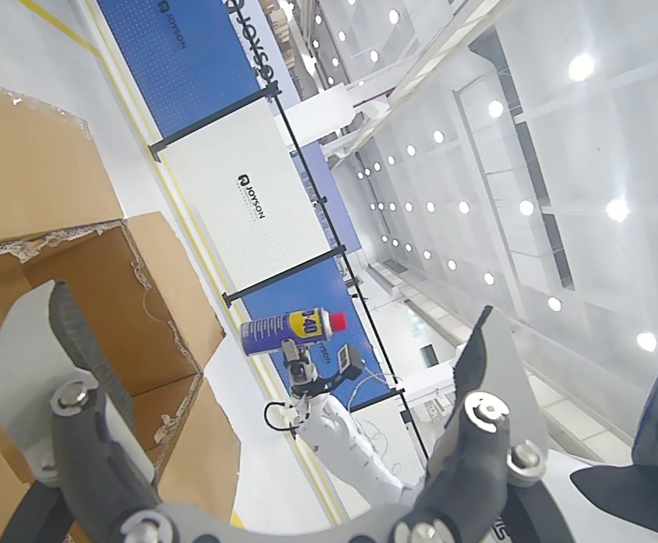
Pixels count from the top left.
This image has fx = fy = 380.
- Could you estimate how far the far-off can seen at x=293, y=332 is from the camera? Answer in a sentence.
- The image puts the far-off can seen at x=293, y=332 at a depth of 65 centimetres.
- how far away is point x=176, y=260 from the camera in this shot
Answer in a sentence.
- The camera's distance to point x=176, y=260 comes out to 55 centimetres.
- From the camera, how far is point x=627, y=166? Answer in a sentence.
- The camera depth at point x=627, y=166 is 433 centimetres.
